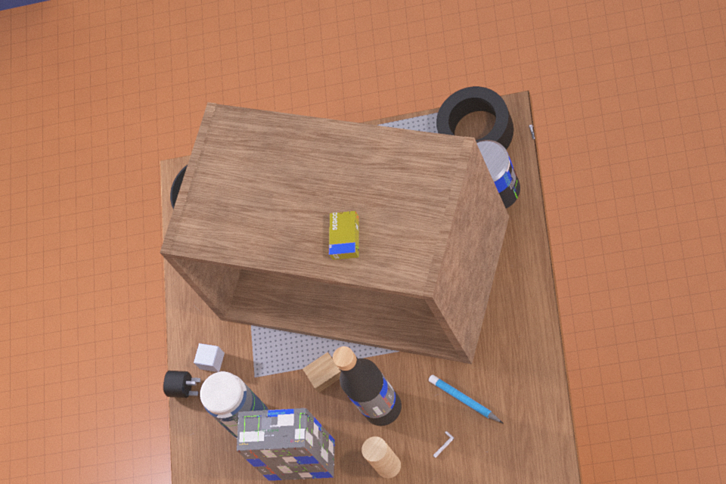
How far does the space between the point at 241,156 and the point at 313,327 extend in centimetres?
31.8

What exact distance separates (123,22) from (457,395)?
1704 millimetres

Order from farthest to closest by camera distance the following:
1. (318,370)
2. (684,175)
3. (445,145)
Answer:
(684,175) → (318,370) → (445,145)

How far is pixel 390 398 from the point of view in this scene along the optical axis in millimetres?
2700

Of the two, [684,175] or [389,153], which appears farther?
[684,175]

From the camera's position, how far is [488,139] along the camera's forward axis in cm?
284.6

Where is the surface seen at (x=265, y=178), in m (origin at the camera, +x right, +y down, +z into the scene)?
(-0.142, -0.091, 2.649)

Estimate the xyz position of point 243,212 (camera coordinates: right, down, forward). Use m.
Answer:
(-0.172, -0.043, 2.636)

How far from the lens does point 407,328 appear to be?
2.79 metres

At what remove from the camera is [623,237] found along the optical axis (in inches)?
142.30

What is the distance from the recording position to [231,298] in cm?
288.2

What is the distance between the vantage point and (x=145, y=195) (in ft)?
12.88

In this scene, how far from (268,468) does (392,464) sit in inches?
7.22

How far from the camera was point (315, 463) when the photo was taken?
2.68 metres

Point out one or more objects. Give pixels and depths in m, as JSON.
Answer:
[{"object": "cylinder", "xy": [381, 457], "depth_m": 2.642}, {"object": "jar", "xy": [228, 399], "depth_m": 2.676}]

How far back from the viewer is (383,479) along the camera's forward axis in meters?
2.72

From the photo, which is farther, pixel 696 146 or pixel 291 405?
pixel 696 146

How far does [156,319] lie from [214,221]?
1.20 meters
